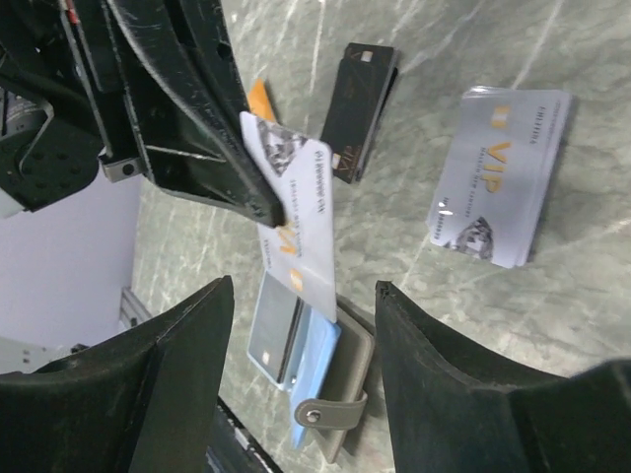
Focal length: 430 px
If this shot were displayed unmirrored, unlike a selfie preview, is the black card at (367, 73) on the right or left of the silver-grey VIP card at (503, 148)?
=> Left.
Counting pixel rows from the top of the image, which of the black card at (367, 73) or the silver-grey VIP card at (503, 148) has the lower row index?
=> The black card.
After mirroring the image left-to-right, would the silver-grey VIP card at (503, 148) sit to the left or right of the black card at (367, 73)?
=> Left.
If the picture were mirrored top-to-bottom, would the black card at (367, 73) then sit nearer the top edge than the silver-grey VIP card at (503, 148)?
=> No.
